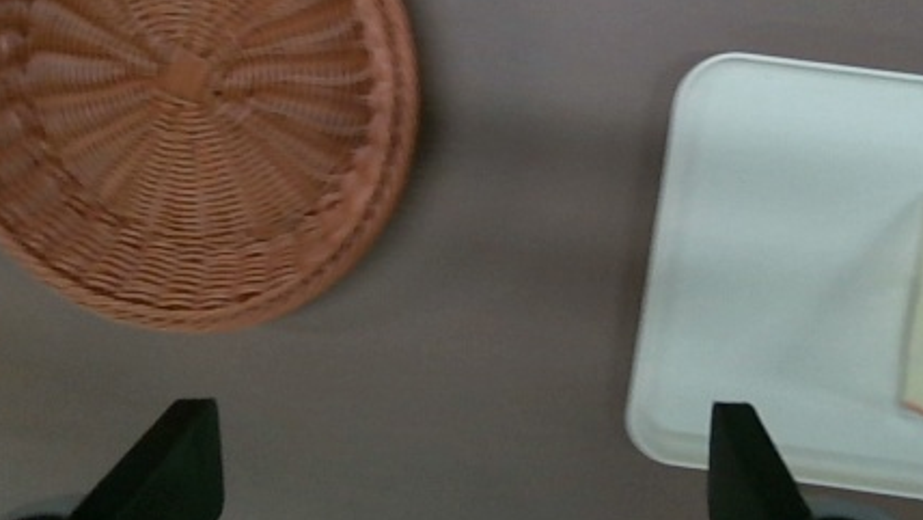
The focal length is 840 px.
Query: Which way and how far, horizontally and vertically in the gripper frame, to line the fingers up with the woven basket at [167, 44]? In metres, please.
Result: To center the woven basket at [167, 44] on the tool axis, the gripper moves 0.206 metres to the left and 0.054 metres up.
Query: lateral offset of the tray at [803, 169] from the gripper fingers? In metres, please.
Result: The lateral offset of the tray at [803, 169] from the gripper fingertips is 0.174 metres to the right.
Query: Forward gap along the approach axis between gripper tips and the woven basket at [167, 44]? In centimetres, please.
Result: The along-axis distance from the fingertips to the woven basket at [167, 44] works out to 35.1 centimetres.
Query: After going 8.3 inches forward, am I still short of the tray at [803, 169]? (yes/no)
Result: yes
